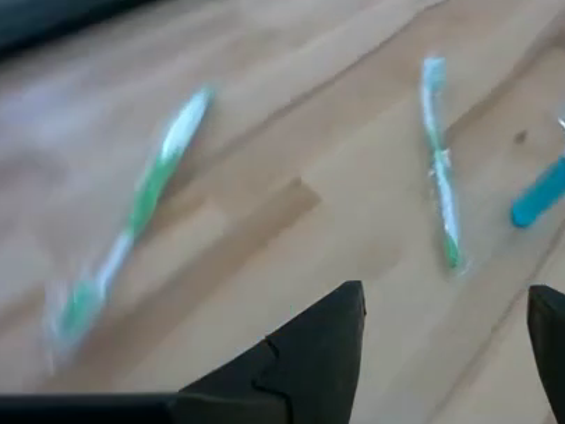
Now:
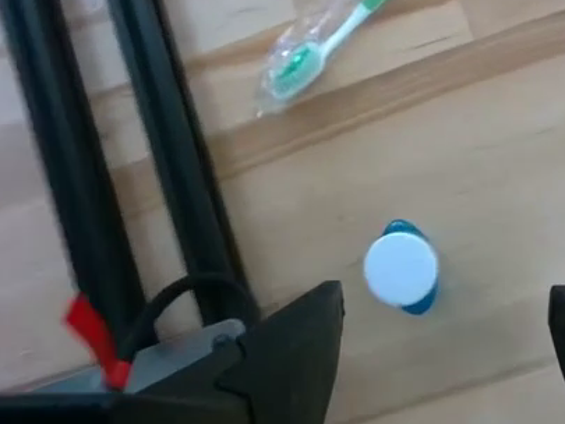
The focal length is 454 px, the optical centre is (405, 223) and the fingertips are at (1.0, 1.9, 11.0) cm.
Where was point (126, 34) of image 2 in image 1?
out of view
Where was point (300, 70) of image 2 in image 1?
[82, 306]
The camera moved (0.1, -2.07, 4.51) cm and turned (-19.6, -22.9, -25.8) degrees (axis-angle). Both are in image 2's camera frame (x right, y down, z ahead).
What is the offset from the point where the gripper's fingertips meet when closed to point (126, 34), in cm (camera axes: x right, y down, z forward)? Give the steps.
Same point in image 1: out of view, so can't triangulate
Depth ≈ 22.0 cm
Right of the camera ≈ -13.7 cm
Down from the camera ≈ -9.3 cm
From the fingertips = (right, down, depth) - fingertips = (-13.7, -9.3, 22.0) - (1.0, 1.9, 11.0) = (-14.7, -11.2, 11.0) cm
Between the fingers? no
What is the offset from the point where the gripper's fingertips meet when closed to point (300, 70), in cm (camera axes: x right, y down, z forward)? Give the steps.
Same point in image 1: (82, 306)
Lens distortion: small, but the shift is too small to rely on once the turn is undone
Depth ≈ 22.1 cm
Right of the camera = (x - centre x) × depth / focal length = (300 - 405) × 22.1 / 454 = -5.1 cm
Down from the camera = (y - centre y) × depth / focal length = (70 - 223) × 22.1 / 454 = -7.4 cm
From the fingertips = (right, down, depth) - fingertips = (-5.1, -7.4, 22.1) - (1.0, 1.9, 11.0) = (-6.1, -9.3, 11.1) cm
Between the fingers? no
